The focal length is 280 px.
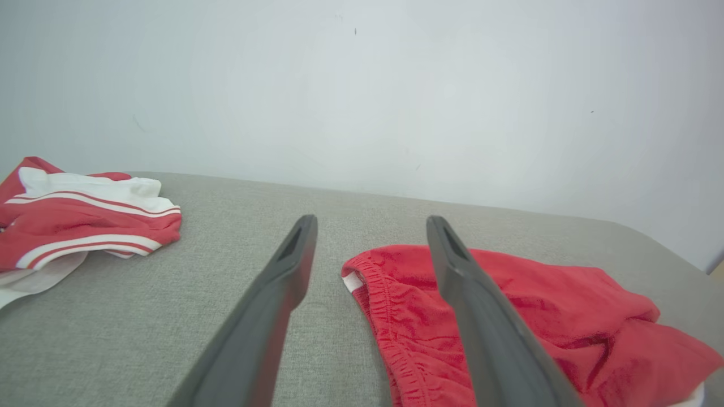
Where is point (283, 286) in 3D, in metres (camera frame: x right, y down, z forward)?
(-0.021, 0.025, 0.075)

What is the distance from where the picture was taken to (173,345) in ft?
0.608

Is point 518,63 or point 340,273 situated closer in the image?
point 340,273

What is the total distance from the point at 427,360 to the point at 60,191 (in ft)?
1.173

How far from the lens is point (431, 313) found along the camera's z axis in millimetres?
214

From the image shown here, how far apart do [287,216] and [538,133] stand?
1.979 feet

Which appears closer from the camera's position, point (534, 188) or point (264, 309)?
point (264, 309)

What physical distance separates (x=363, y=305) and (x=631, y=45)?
30.94 inches

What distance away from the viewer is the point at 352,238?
0.320 m

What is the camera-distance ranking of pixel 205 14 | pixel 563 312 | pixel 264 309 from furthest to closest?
pixel 205 14 → pixel 563 312 → pixel 264 309

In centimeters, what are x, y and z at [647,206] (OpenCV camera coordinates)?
(82.4, 3.3, 76.6)

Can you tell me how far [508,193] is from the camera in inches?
27.51

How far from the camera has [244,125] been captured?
22.01 inches

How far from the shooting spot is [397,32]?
1.687ft

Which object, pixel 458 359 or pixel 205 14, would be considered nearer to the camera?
pixel 458 359

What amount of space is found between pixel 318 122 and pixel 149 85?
12.64 inches

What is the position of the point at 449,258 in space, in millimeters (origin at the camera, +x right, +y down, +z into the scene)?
(26, 19, 82)

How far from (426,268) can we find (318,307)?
10.1 centimetres

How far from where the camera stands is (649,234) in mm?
810

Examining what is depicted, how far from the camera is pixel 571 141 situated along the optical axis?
0.651 metres

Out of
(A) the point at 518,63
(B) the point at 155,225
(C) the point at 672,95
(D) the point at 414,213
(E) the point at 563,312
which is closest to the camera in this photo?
(E) the point at 563,312

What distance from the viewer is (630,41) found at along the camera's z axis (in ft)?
1.848

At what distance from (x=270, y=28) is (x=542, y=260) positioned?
561 millimetres
